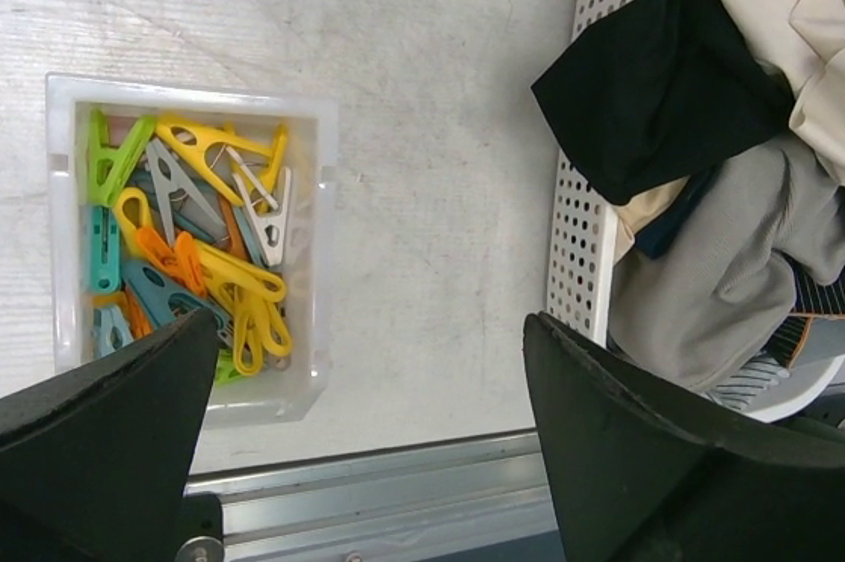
[request] To open up the sideways distance to the yellow clip at x=129, y=195, should the arm shift right or left as seen by the wrist camera?
[reply] right
[request] If the two vertical halves of the frame changed places, would the yellow clip at x=129, y=195 be found to the right of the centre line?
[reply] yes
[request] Would a gripper starting at the right edge of the image have less or more risk of hitting the teal clip at x=105, y=233 than one at the left edge?
[reply] less
